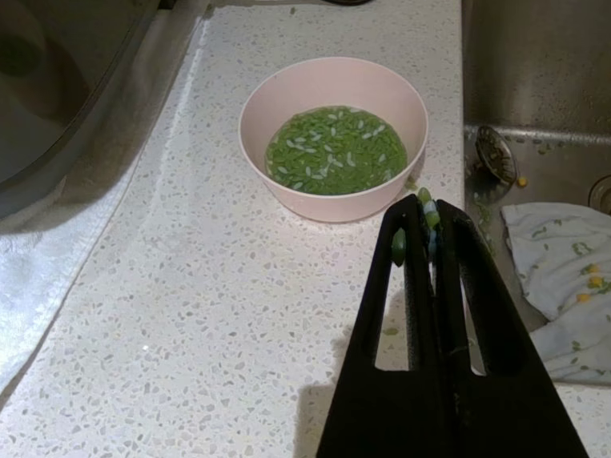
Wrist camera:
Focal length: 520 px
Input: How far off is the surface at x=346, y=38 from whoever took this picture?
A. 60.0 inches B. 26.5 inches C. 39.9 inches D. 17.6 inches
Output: D
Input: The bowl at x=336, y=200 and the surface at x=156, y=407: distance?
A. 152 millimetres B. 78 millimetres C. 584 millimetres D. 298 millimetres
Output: A
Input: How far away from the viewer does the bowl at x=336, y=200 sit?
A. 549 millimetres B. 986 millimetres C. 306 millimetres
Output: C
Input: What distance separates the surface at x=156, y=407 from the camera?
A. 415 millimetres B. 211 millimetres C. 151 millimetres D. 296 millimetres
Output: D
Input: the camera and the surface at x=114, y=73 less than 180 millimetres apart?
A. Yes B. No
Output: B
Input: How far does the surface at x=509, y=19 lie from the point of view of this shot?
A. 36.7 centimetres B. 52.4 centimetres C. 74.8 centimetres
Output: B
